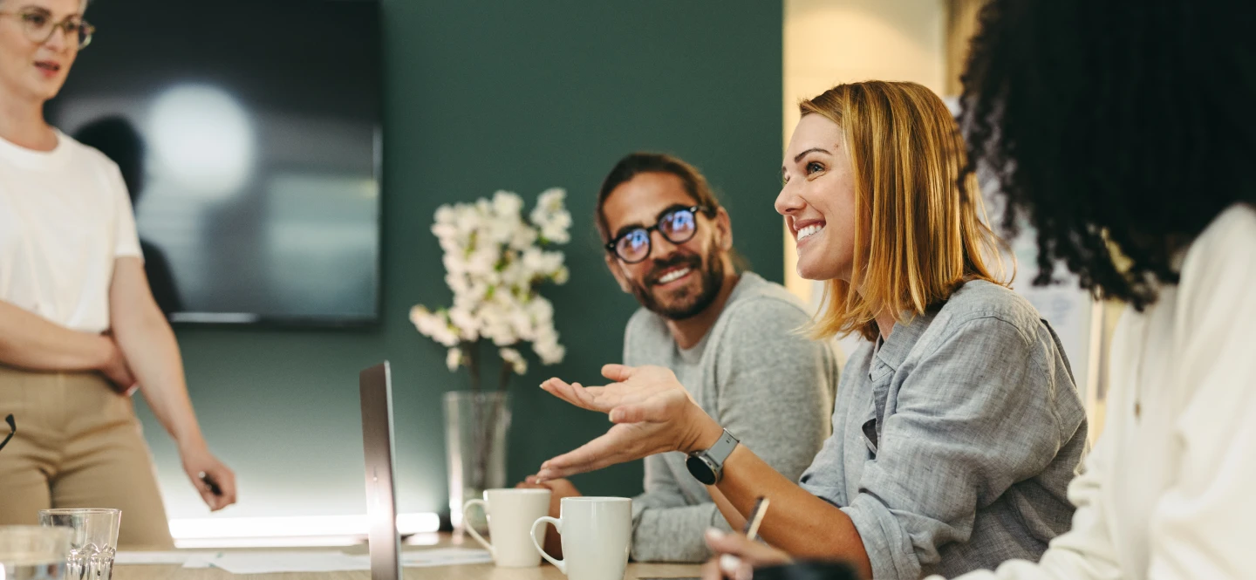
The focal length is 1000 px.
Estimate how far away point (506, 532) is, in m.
1.495
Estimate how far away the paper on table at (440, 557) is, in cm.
167.5
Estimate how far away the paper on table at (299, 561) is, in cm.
158.4
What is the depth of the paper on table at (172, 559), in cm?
165.6
